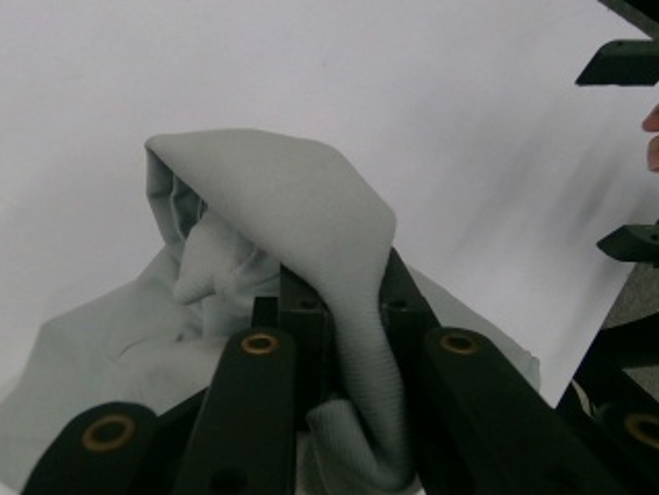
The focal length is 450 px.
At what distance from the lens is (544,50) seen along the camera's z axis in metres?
0.38

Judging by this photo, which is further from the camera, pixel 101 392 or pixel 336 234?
pixel 101 392

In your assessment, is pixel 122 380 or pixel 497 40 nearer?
pixel 122 380

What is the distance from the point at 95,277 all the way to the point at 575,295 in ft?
1.09

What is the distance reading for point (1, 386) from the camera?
250mm

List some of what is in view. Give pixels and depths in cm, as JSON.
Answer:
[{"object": "garment", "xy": [264, 207], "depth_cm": 10.1}]

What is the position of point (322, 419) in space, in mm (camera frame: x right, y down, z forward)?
(-1, 30, 79)

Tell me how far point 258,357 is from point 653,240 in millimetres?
198

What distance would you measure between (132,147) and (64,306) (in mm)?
114

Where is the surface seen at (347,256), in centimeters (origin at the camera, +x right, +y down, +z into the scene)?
(0.3, 0.2, 9.5)

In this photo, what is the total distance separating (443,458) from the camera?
6.7cm

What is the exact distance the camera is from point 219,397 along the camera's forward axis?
0.06 meters

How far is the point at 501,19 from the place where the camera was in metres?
0.38

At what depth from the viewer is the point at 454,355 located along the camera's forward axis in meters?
0.07

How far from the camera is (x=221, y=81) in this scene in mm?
319

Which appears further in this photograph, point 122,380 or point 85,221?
point 85,221

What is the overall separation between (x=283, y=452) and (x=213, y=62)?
0.32m

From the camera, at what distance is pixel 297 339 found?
0.08m
